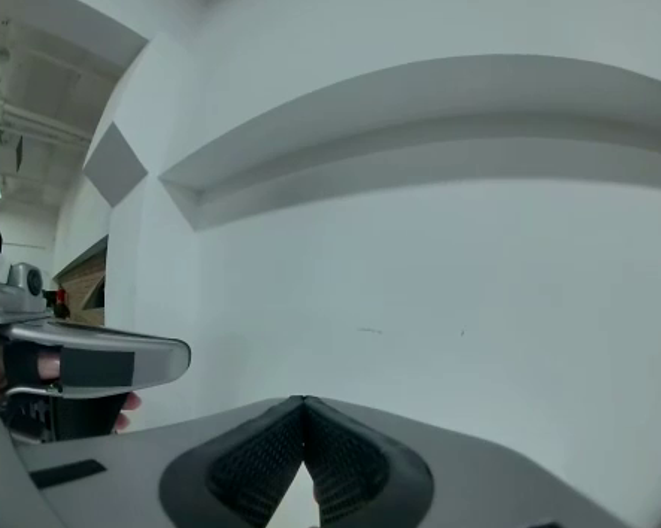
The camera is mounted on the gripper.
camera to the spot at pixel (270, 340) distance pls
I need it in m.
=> About 0.506 meters
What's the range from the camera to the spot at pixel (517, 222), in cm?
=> About 34.2 centimeters
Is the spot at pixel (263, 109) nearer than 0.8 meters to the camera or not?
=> Yes
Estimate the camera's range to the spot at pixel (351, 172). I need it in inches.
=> About 18.7 inches
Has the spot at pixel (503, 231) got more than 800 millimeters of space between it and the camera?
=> No
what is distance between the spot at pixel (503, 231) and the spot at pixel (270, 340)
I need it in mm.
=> About 533 millimeters
